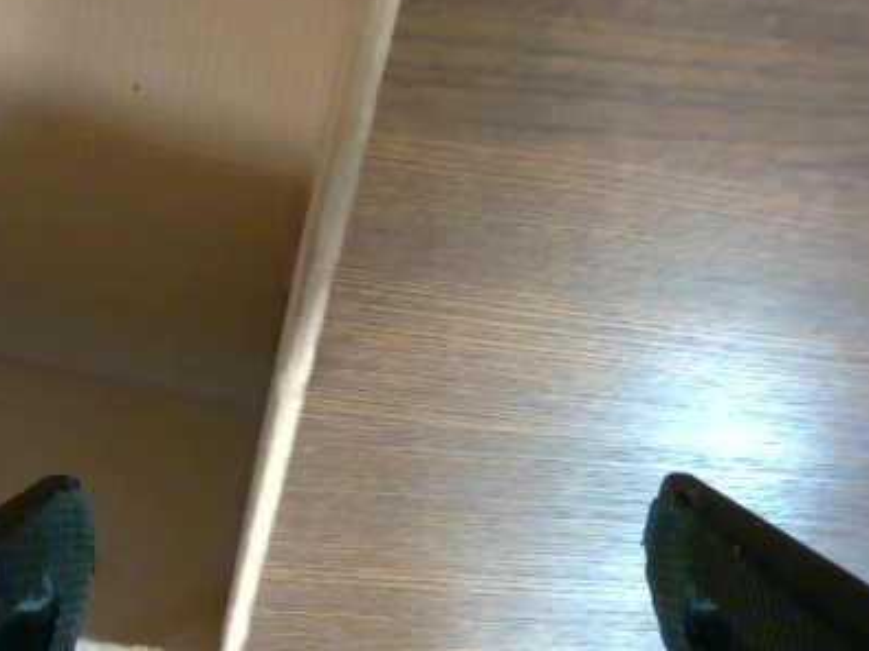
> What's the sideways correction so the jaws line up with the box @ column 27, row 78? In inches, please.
3.8 inches to the left, roughly.
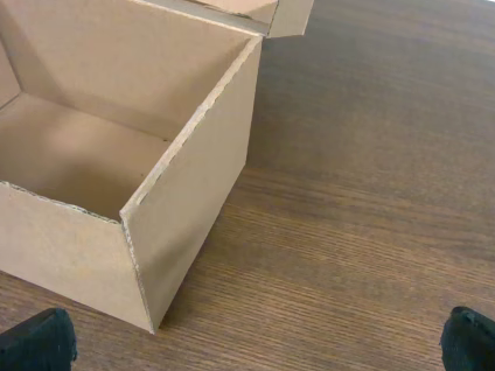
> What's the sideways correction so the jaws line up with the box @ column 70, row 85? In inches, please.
5.4 inches to the left, roughly.
